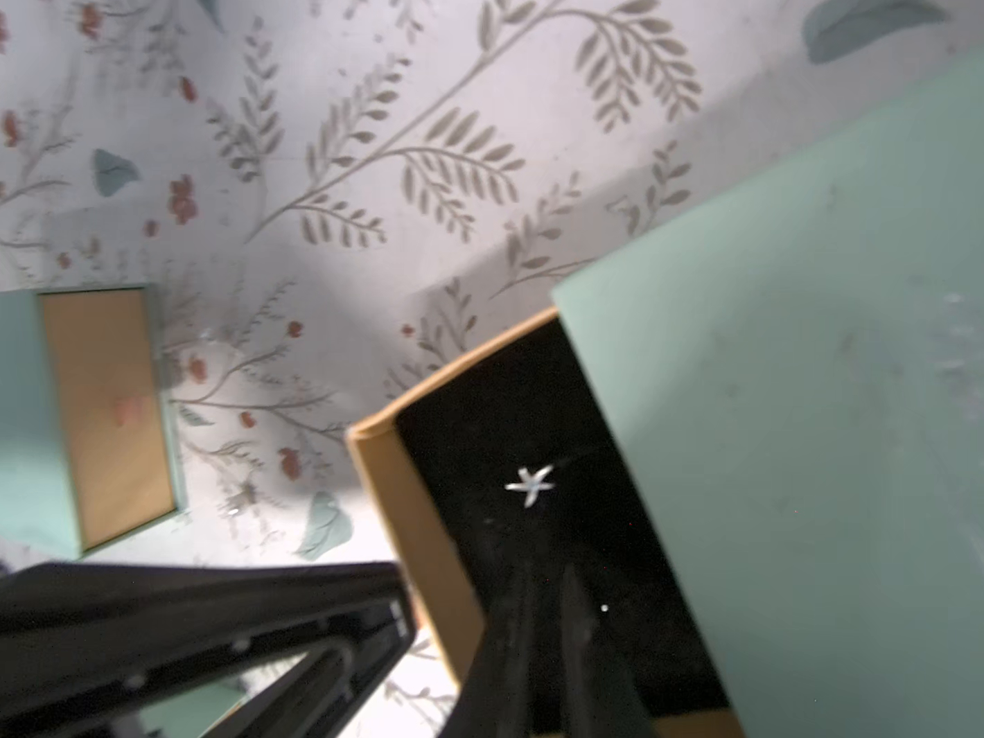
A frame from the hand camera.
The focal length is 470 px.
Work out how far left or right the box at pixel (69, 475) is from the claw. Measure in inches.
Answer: 6.7 inches left to line up with the box at pixel (69, 475).
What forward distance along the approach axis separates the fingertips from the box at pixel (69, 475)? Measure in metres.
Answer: 0.061 metres along the approach axis.
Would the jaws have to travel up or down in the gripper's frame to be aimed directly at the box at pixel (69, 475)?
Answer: For pointing at the box at pixel (69, 475), the required vertical shift in the gripper frame is down.
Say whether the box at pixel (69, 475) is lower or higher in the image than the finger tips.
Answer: In the image, the box at pixel (69, 475) appears higher than the finger tips.
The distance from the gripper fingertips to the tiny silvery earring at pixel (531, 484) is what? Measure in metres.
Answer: Close to 0.029 metres.
